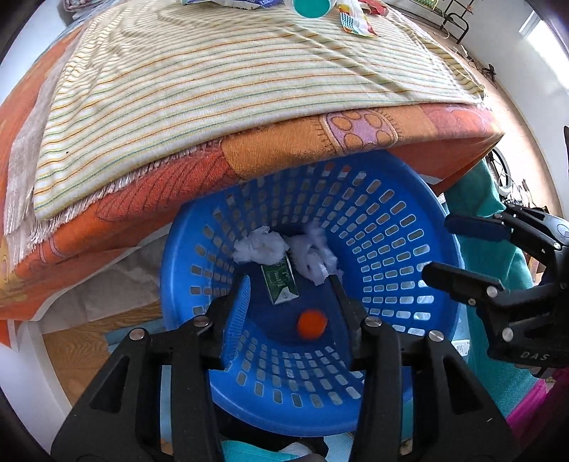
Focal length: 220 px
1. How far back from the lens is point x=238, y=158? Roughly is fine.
Maybe 10 cm.
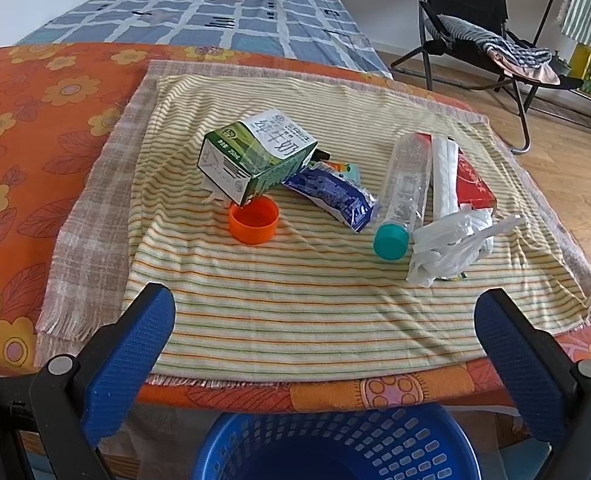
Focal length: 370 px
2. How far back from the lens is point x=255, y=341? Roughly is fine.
Maybe 28 cm.
